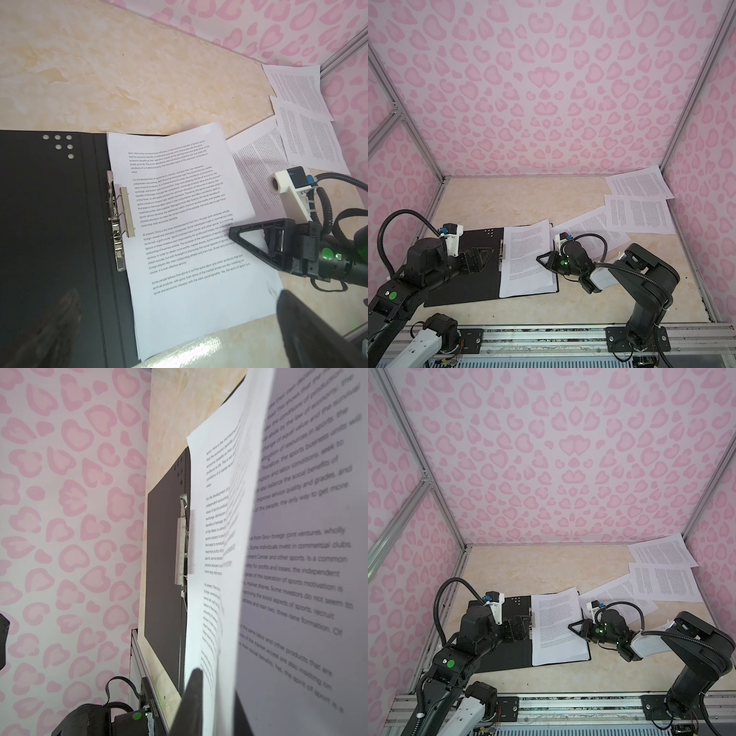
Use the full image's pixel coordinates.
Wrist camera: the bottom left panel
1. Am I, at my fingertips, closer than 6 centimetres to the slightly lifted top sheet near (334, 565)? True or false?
False
